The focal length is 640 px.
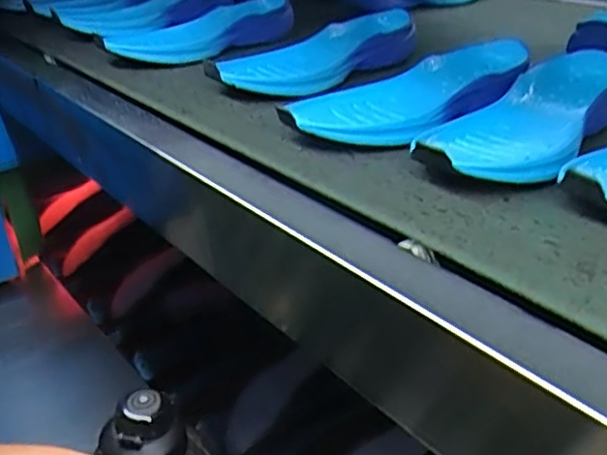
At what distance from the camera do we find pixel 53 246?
1157mm

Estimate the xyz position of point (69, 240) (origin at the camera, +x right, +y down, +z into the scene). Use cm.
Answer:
(-42.2, 2.3, 114.5)

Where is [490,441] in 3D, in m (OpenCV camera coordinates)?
(0.198, 0.228, 0.682)

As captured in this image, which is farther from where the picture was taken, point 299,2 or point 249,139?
point 299,2

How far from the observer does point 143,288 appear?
1036 millimetres

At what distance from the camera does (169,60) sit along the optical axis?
737 mm

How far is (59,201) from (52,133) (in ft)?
1.335

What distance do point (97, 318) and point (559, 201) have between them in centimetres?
78.2

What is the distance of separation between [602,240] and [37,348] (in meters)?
0.794

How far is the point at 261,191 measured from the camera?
483 millimetres

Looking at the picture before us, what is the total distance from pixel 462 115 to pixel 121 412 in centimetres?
39.1

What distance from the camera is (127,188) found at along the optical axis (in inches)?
32.14

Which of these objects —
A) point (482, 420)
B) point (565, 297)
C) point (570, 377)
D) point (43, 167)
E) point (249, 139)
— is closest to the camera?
point (570, 377)

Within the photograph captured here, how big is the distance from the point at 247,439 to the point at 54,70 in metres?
0.510

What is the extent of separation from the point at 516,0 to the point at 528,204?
0.683 m

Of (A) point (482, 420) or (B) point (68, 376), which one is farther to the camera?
(B) point (68, 376)

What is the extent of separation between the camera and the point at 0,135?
948 mm

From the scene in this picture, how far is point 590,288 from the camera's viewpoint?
36.9cm

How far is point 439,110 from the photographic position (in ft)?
1.799

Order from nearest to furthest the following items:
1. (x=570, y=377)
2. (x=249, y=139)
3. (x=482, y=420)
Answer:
(x=570, y=377)
(x=249, y=139)
(x=482, y=420)

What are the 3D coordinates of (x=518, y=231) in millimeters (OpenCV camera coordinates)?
(140, 3, 423)

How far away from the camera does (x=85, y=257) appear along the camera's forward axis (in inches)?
43.59
